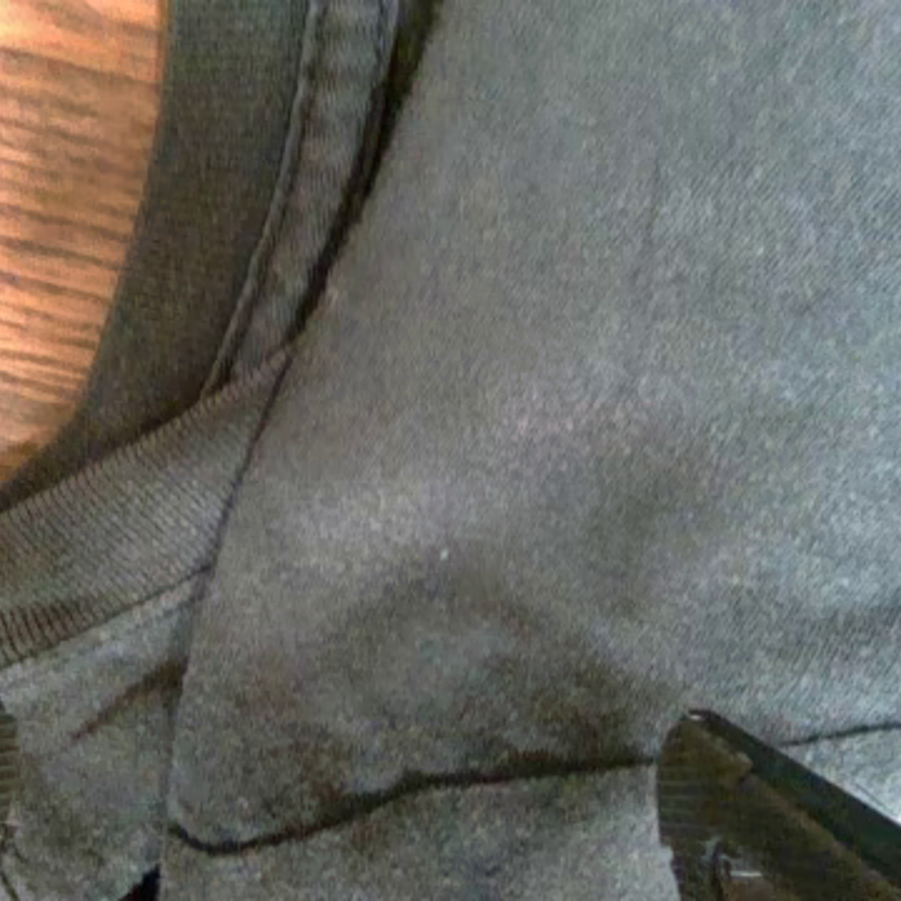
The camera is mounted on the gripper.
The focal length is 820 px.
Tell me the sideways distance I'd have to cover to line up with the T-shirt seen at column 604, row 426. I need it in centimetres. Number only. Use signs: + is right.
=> +3.4
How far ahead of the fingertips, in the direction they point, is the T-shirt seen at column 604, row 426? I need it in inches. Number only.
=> 1.0
